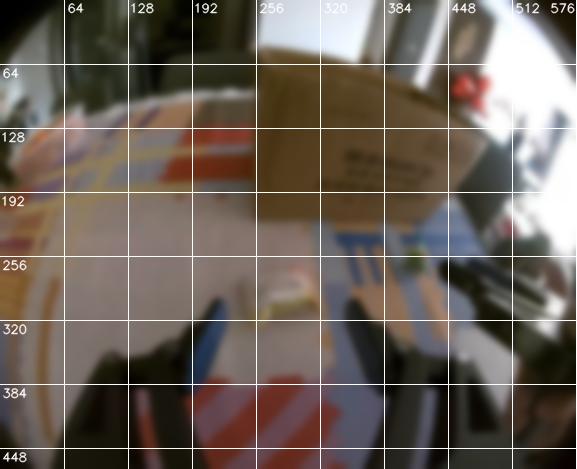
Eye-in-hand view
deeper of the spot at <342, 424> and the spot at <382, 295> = spot at <382, 295>
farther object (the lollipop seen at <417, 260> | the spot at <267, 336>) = lollipop seen at <417, 260>
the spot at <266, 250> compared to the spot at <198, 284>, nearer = spot at <198, 284>
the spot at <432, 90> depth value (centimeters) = 153.8
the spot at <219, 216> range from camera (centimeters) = 22.2
